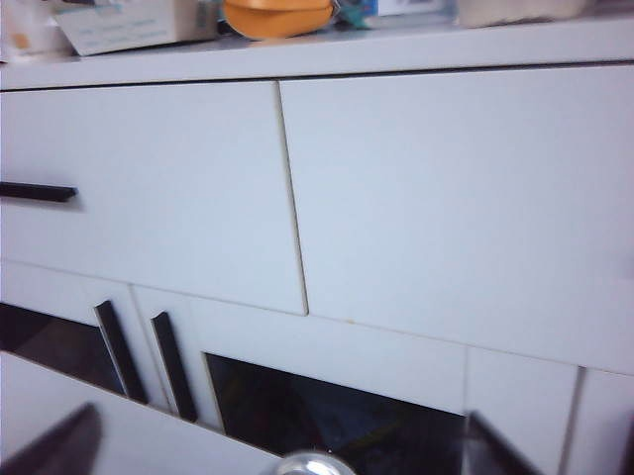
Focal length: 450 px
<question>Which is at a greater distance from the camera, the point at (533, 397) or the point at (24, 204)?
Options: the point at (533, 397) | the point at (24, 204)</question>
<answer>the point at (24, 204)</answer>
<question>Please tell me the depth of the point at (154, 429) as seen from the camera.
Options: 10.3 centimetres | 43.2 centimetres | 16.6 centimetres | 26.8 centimetres</question>
<answer>43.2 centimetres</answer>
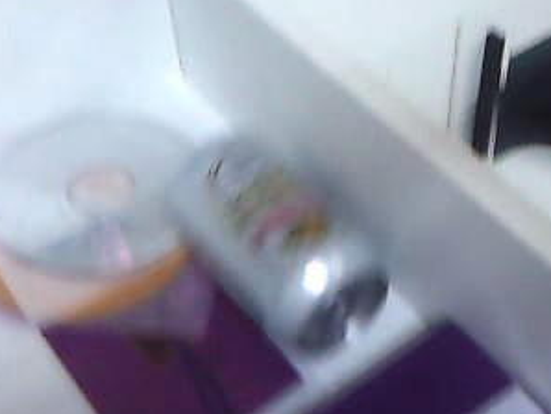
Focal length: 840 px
<question>Please tell me the depth of the point at (233, 2) as seen from the camera.
Options: 19.6 centimetres | 28.9 centimetres | 13.3 centimetres | 42.8 centimetres</question>
<answer>42.8 centimetres</answer>
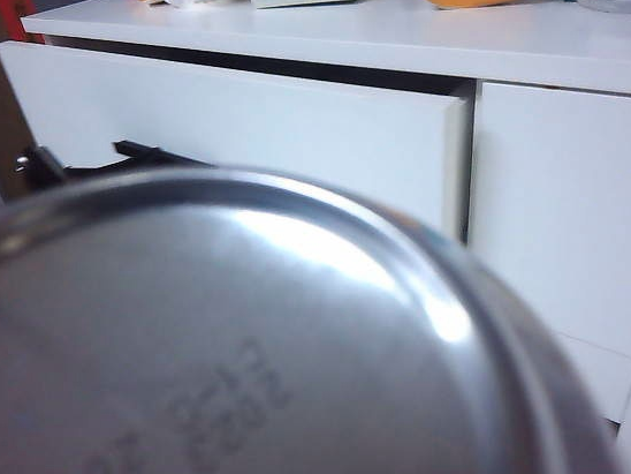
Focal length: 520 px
<question>Please tell me the depth of the point at (512, 218) as seen from the camera.
Options: 177.2 centimetres | 17.2 centimetres | 81.5 centimetres | 37.4 centimetres</question>
<answer>37.4 centimetres</answer>
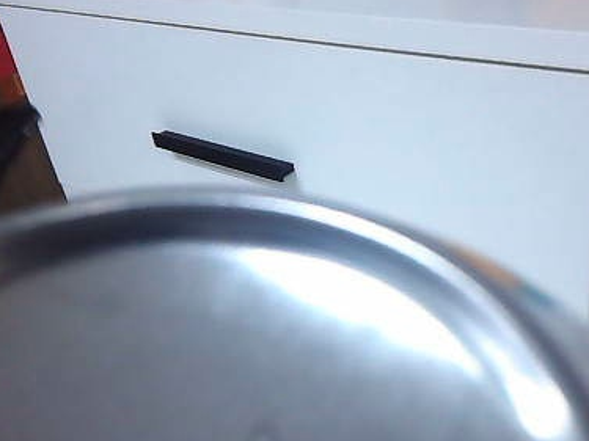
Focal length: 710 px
<question>Please tell me the depth of the point at (583, 311) as seen from the camera.
Options: 39.9 centimetres | 64.5 centimetres | 15.3 centimetres | 24.8 centimetres</question>
<answer>39.9 centimetres</answer>
